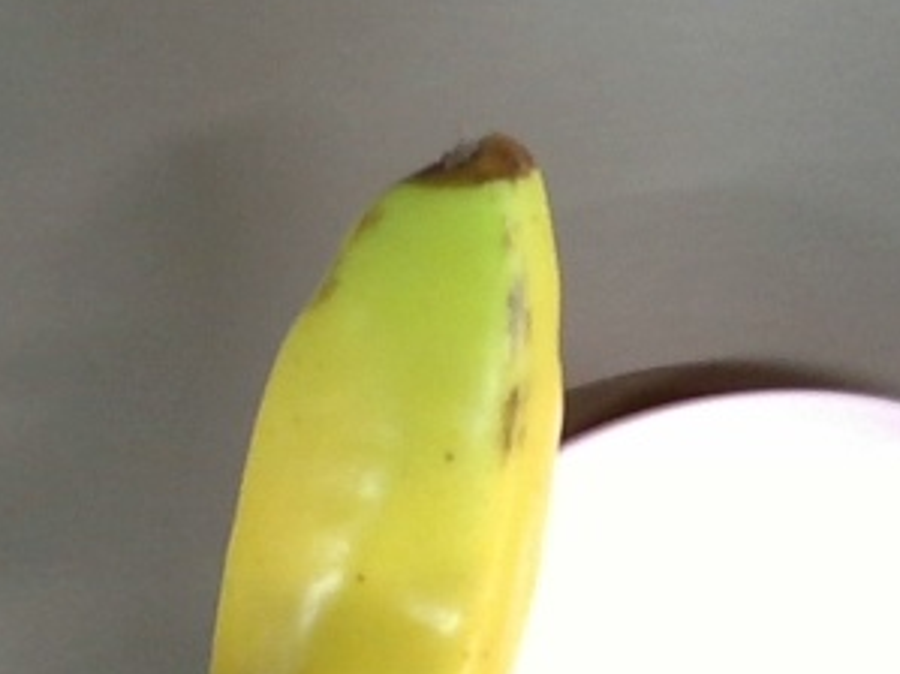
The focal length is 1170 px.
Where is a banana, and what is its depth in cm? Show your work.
Pixel: (386, 546)
Endpoints: (217, 605), (512, 649)
Size in pixels = sqrt((512 - 217)^2 + (649 - 605)^2) = 298 px
True size: about 3.4 cm
Depth = focal length * true size / size in pixels = 1170 * 3.4 / 298 = 13.3 cm
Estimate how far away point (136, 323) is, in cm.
26.4
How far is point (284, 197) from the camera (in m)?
0.253
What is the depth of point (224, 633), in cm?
13.5
